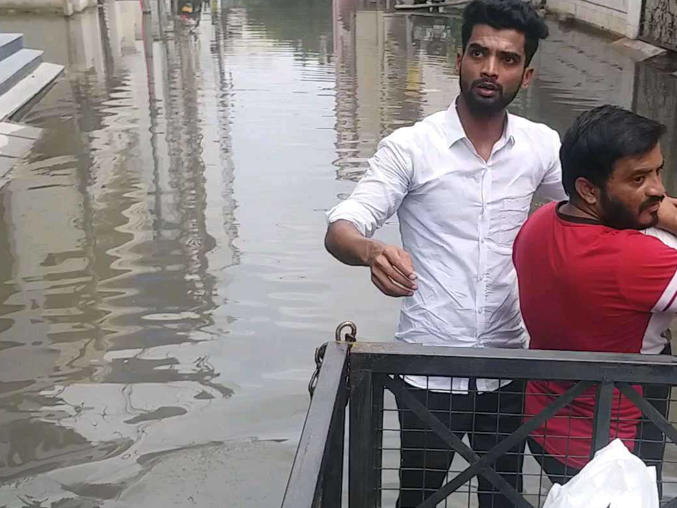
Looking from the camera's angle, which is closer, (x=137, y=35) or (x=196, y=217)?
(x=196, y=217)

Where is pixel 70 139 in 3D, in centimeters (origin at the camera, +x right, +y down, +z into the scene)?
(-239, -102, 918)

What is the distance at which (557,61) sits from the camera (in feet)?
45.2

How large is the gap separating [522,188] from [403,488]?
0.82 meters

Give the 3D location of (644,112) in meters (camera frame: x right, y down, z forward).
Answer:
(3.14, -1.45, 10.03)

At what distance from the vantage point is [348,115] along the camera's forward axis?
33.4 ft

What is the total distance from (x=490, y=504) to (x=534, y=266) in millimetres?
650

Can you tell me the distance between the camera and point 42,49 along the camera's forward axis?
47.6 ft

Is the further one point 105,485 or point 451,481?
point 105,485

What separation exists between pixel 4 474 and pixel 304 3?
1825cm

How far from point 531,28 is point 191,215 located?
15.4ft

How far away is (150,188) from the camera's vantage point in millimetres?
7567

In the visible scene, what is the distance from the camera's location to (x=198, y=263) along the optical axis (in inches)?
238

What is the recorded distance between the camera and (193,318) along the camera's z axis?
529 cm

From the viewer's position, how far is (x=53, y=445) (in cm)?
410

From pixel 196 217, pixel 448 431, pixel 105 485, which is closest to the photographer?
pixel 448 431

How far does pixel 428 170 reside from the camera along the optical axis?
98.7 inches

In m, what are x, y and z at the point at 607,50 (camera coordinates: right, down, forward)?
(4.02, -3.04, 14.66)

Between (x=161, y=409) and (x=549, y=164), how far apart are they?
2363 mm

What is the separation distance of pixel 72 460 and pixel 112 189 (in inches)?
150

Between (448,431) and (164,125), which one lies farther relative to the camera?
(164,125)

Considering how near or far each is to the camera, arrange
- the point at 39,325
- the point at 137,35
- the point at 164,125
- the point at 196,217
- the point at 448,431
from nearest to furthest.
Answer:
the point at 448,431, the point at 39,325, the point at 196,217, the point at 164,125, the point at 137,35

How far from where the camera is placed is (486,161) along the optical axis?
253cm
